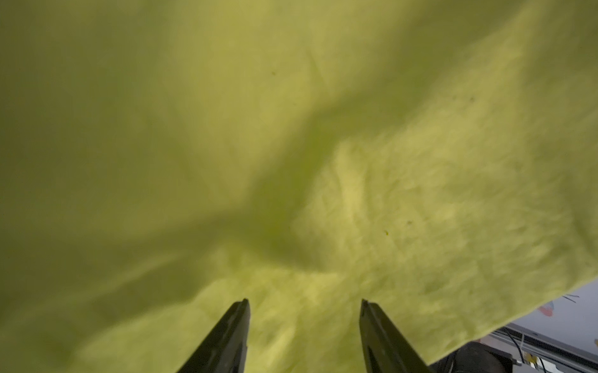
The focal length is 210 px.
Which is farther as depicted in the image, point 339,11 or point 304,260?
point 304,260

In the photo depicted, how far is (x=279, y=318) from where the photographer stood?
0.120 m

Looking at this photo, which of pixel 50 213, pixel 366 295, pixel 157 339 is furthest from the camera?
pixel 366 295

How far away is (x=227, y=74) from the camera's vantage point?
9.9 cm

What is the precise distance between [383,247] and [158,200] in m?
0.113

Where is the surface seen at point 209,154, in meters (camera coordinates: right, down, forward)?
(-0.043, -0.014, 0.104)

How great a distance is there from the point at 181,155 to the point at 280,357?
11.8cm

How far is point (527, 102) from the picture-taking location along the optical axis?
3.85 inches

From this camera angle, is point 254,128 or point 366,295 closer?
point 254,128

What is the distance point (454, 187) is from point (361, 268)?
0.204 feet

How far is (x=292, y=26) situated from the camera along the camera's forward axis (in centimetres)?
9.5

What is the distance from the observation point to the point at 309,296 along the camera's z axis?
0.404 ft

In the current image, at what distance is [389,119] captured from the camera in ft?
0.319

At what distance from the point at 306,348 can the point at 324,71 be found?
0.468ft

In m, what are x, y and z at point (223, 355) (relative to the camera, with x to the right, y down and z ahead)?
(-0.023, 0.048, 0.065)

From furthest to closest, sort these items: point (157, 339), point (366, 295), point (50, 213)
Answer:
point (366, 295) → point (157, 339) → point (50, 213)

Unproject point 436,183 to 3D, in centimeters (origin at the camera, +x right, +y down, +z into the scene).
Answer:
(6.9, -0.1, 10.5)

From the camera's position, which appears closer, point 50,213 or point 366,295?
point 50,213

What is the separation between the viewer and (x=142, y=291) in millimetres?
98

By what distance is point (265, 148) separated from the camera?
10.5 centimetres

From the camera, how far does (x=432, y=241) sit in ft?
0.368

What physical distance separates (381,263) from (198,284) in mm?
97
